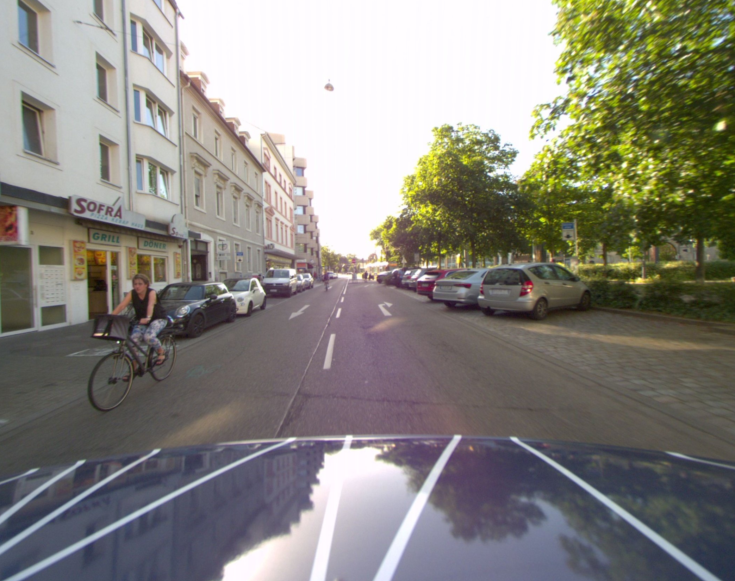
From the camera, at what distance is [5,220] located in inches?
264

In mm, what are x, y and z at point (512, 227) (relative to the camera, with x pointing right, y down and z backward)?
(8696, -3822, -19855)

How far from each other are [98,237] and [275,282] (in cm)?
1085

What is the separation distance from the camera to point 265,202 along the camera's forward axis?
31.3m

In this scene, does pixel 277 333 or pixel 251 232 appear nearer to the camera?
pixel 277 333

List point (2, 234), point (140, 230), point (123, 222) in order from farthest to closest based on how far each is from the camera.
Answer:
point (140, 230)
point (123, 222)
point (2, 234)

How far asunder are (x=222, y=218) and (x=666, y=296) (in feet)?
70.5

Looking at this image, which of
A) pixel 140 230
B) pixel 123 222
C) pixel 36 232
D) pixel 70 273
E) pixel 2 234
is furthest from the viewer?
pixel 140 230

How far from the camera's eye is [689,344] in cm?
671

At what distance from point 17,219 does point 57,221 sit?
7.41ft

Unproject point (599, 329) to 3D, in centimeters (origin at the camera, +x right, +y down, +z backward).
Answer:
(577, 97, -843)

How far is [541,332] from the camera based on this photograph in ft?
27.6

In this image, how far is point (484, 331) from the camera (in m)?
8.82

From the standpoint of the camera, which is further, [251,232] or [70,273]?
[251,232]

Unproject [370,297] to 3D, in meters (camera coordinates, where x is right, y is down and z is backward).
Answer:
(0.11, 0.41, -21.00)

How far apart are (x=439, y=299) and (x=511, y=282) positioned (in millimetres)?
2382

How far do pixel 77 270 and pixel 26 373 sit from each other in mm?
4933

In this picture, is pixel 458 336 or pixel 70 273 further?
pixel 70 273

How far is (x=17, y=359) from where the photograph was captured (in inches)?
251

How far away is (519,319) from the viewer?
10.3 metres

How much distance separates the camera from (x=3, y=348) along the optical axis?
706 centimetres

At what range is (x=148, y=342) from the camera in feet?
14.4

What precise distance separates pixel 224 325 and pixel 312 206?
67845 mm
